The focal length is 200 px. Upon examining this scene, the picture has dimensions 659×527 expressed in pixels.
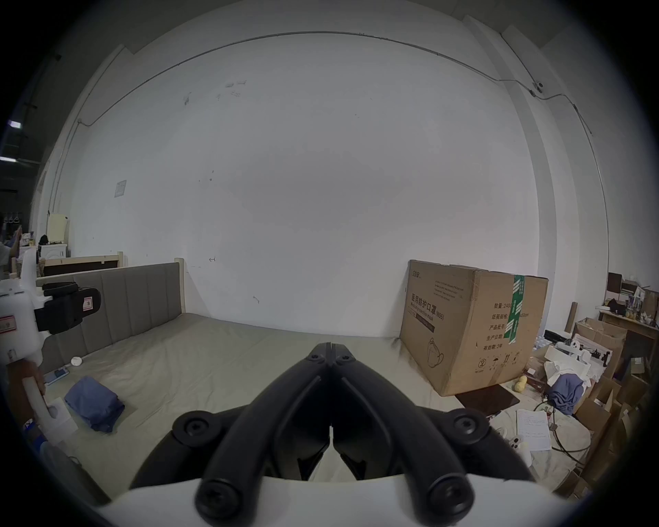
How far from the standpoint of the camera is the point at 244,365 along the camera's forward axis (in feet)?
2.308

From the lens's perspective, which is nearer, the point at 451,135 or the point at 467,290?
the point at 467,290

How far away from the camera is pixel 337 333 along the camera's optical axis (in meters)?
1.168

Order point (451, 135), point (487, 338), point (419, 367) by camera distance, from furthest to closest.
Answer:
point (451, 135), point (419, 367), point (487, 338)

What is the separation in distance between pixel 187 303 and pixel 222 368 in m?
0.810

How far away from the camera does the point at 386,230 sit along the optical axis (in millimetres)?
1123

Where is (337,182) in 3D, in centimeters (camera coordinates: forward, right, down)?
(110.9, 4.8, -48.9)

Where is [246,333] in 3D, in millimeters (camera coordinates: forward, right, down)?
(1020, -474, 400)

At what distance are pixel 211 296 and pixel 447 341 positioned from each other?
4.505ft

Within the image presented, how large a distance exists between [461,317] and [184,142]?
2080mm

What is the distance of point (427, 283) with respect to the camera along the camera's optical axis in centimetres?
88.5

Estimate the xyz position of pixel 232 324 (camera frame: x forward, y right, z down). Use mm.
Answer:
(1113, -619, 388)

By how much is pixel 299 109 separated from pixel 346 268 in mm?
1141

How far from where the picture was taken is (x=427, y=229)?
1110 millimetres

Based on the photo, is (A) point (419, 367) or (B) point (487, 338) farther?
(A) point (419, 367)

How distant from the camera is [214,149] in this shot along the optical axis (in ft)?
3.610

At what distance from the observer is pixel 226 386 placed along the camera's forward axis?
1.789ft

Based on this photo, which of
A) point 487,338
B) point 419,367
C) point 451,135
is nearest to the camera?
point 487,338

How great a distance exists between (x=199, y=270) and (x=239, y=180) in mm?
668

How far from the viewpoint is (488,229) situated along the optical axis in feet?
3.544

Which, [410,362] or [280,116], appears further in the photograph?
[280,116]

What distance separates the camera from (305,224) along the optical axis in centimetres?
113.1

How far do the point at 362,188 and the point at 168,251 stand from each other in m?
1.466
